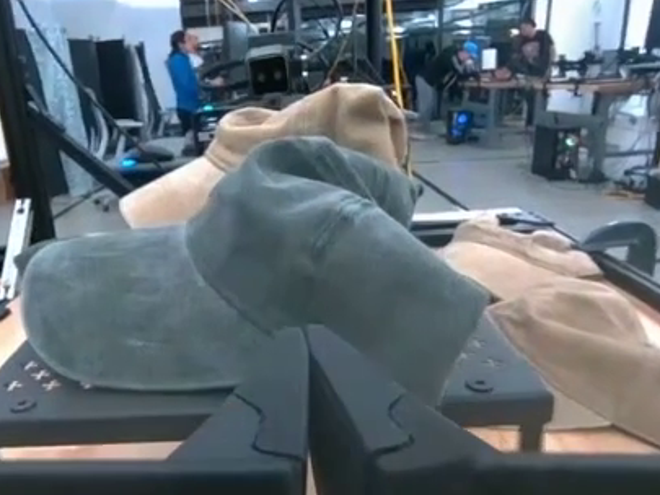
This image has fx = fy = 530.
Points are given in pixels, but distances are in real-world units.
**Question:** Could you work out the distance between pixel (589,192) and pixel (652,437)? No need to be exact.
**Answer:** Straight line: 450 centimeters.

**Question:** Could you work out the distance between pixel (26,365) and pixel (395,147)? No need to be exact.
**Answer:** Straight line: 24 centimeters.

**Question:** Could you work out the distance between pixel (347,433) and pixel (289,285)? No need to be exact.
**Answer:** Straight line: 12 centimeters.

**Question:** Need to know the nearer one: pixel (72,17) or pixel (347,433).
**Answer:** Pixel (347,433) is closer.

